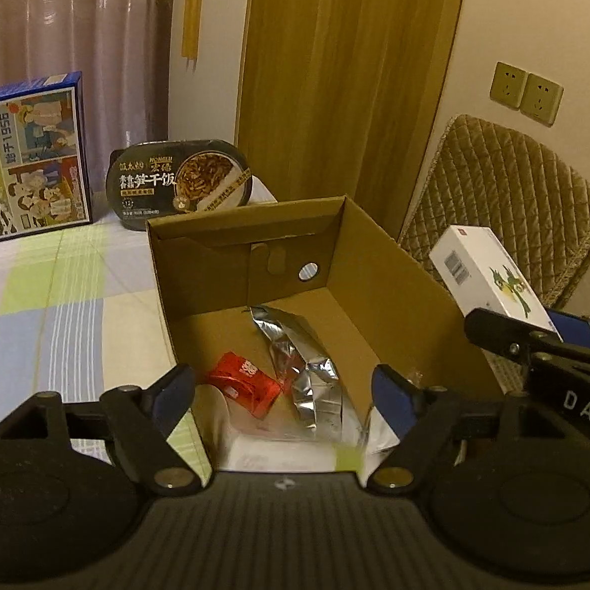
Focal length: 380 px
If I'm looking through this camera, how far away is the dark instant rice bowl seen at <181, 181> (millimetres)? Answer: Approximately 506 millimetres.
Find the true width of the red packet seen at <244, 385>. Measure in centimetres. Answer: I'd put it at 3.8 centimetres.
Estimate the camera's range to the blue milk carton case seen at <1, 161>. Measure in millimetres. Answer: Depth: 393 millimetres.
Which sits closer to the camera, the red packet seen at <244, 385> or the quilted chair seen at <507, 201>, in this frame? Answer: I'd say the red packet.
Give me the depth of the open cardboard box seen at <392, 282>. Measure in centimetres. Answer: It's 35.1 centimetres away.
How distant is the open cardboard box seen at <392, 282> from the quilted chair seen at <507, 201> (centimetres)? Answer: Best guess: 46.8 centimetres.
